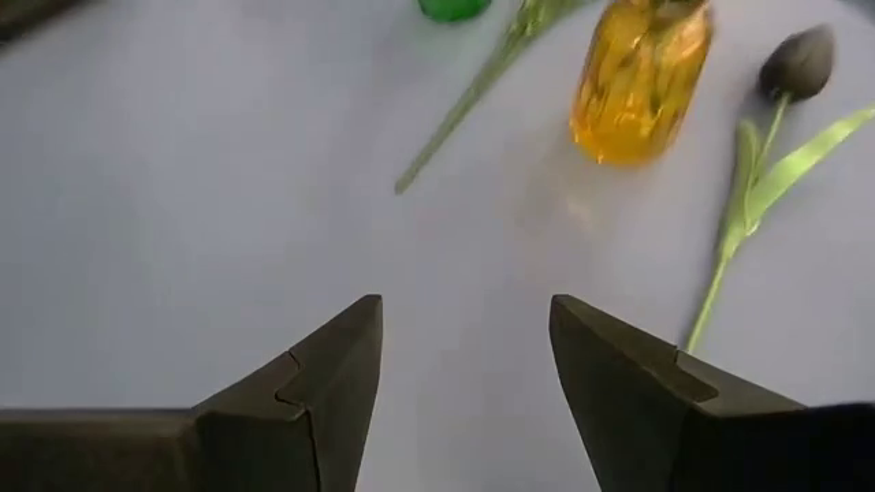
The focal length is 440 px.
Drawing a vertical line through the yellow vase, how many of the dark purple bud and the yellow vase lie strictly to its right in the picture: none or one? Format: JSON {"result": "one"}
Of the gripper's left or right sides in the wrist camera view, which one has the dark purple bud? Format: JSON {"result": "right"}
